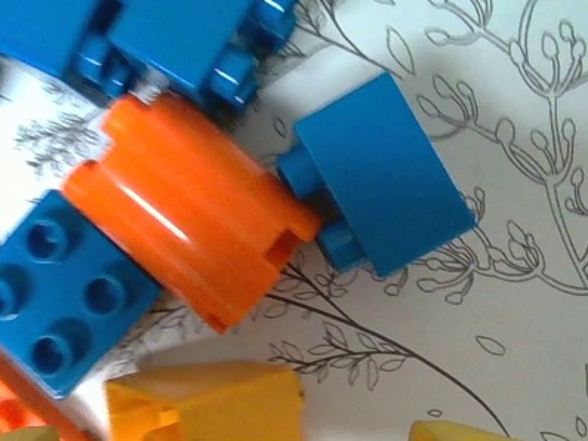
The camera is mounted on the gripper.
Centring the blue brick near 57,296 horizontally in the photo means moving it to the right.
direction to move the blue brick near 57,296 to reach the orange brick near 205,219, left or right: right
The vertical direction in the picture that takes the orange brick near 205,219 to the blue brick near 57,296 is down.
